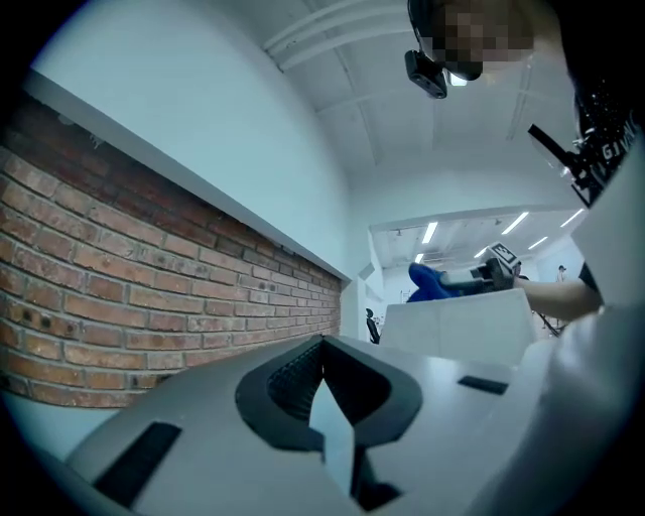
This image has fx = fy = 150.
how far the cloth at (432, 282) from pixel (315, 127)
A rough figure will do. 176 cm
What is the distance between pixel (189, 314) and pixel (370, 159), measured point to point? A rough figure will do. 260 cm
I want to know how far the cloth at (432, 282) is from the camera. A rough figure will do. 22 cm
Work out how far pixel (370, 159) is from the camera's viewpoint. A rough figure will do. 199 cm
